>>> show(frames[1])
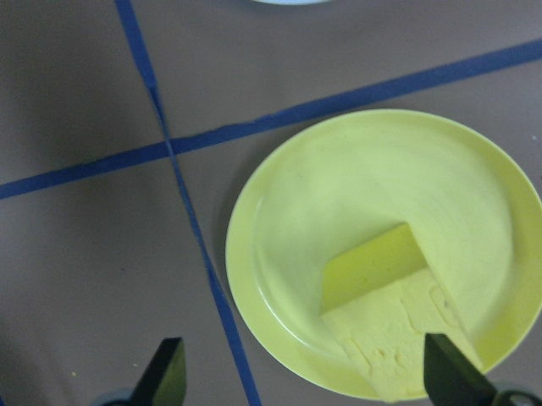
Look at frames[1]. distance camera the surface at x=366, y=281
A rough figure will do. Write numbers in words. Two hundred eleven millimetres
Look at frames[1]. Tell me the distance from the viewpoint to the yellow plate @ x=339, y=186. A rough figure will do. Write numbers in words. Two hundred forty-five millimetres
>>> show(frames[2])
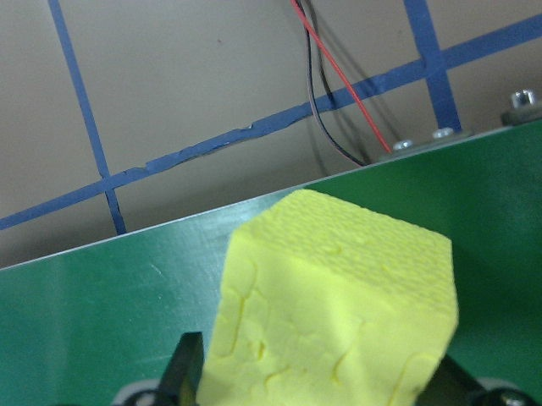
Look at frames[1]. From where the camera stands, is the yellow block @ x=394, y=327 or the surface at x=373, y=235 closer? The yellow block @ x=394, y=327
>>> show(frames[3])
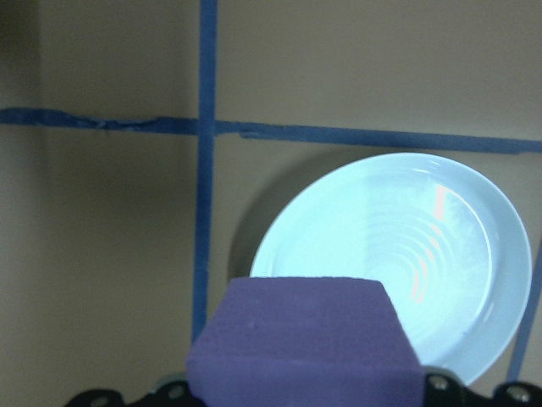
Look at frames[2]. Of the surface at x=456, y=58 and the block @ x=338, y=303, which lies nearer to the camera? The block @ x=338, y=303
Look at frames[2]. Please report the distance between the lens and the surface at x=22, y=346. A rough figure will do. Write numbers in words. Two hundred fifty-nine millimetres
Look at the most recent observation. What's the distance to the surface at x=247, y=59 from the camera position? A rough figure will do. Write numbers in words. Two hundred thirty-two millimetres
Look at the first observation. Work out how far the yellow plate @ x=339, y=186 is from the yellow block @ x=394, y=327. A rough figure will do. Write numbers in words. Eighty-nine millimetres
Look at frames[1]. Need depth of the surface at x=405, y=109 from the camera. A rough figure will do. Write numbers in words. Two hundred twenty-eight millimetres
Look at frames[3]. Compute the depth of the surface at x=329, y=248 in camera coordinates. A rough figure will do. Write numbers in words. Two hundred sixty-one millimetres
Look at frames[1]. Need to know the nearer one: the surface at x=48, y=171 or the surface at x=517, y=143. The surface at x=517, y=143
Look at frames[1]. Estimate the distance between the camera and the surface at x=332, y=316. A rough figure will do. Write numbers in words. Two hundred six millimetres
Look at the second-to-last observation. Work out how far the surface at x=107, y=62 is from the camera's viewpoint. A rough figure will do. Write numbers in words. Two hundred eighty-five millimetres
